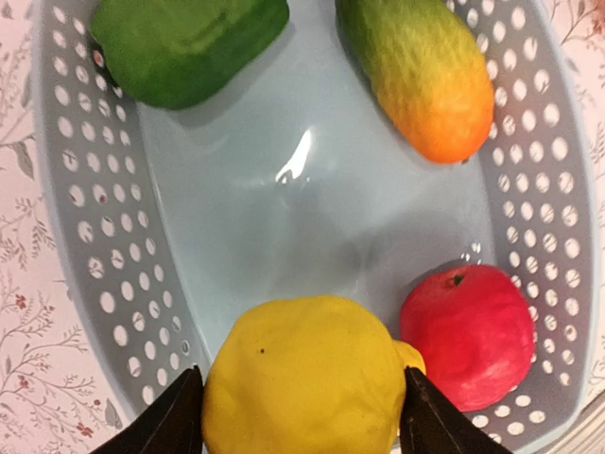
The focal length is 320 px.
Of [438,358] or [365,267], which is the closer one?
[438,358]

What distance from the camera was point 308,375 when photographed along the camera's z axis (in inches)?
2.74

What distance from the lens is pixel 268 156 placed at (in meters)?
0.173

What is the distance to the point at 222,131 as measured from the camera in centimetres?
17.1

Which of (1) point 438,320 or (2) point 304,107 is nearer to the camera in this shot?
(1) point 438,320

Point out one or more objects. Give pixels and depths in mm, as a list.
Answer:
- blue-grey lattice basket (95, 218): 118 mm
- green pepper (184, 43): 109 mm
- yellow banana (302, 374): 70 mm
- green-orange mango (421, 77): 121 mm
- red apple (468, 335): 121 mm

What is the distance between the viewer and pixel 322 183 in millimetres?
174

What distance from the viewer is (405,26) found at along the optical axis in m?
0.116

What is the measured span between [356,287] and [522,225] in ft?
0.327

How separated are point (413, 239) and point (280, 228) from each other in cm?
7.6

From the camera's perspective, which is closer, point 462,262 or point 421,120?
point 421,120

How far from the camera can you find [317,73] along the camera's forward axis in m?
0.167

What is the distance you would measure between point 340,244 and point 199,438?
12.2 cm

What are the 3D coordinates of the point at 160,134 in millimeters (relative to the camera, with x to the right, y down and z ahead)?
(-81, -51, 172)

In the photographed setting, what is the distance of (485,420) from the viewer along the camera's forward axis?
13.3 centimetres

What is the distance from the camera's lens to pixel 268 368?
7.2cm

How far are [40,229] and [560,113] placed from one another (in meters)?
0.310

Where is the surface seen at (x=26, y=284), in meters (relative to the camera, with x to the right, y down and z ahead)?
(-0.213, 0.048, 0.186)
